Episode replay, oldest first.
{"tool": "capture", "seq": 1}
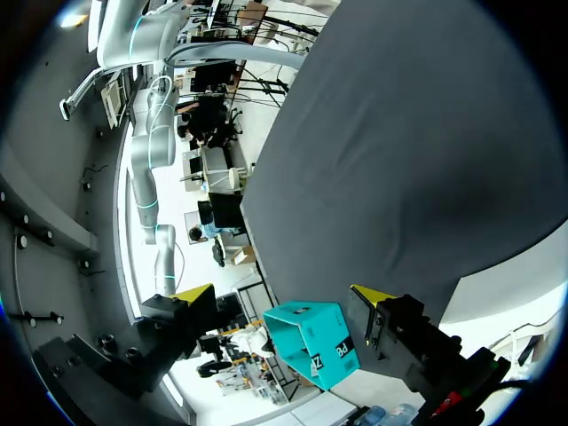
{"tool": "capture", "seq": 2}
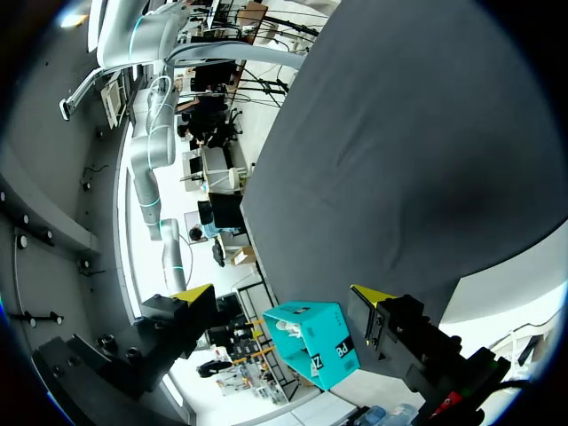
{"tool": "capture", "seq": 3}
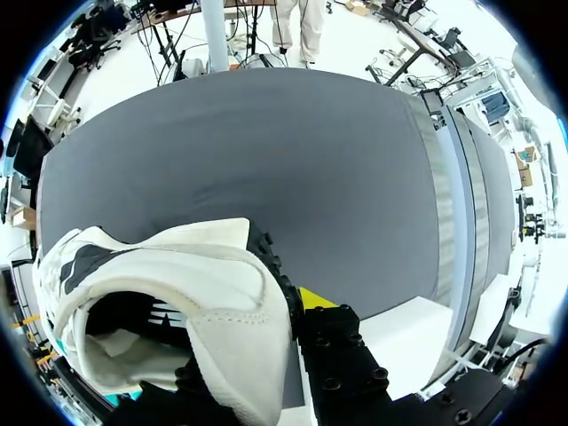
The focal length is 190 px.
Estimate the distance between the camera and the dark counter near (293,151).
378 mm
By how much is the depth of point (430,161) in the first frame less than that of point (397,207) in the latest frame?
172 mm
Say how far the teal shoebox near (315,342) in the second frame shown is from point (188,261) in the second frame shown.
3074 mm
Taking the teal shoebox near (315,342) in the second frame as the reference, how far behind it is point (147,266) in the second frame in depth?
2154 mm
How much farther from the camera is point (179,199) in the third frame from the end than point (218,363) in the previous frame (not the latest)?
1467 mm
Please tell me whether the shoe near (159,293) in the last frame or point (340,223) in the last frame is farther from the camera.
point (340,223) in the last frame
